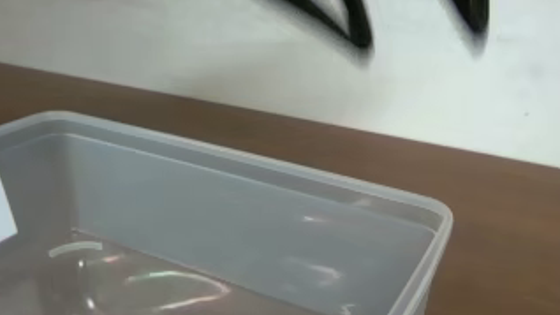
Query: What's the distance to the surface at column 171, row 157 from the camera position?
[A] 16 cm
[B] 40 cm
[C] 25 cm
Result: [B] 40 cm
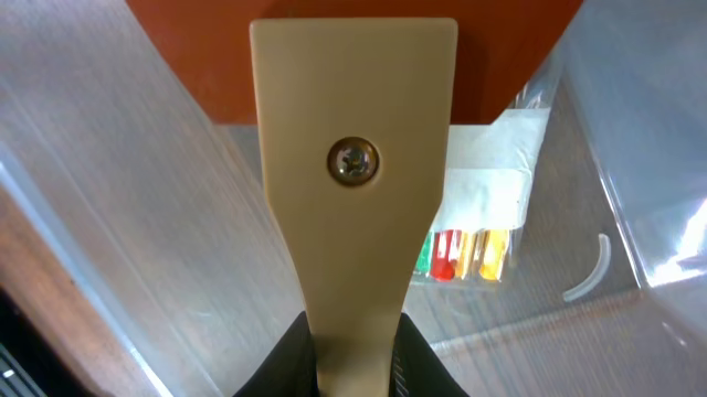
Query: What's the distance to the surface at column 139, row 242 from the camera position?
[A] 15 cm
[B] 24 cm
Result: [B] 24 cm
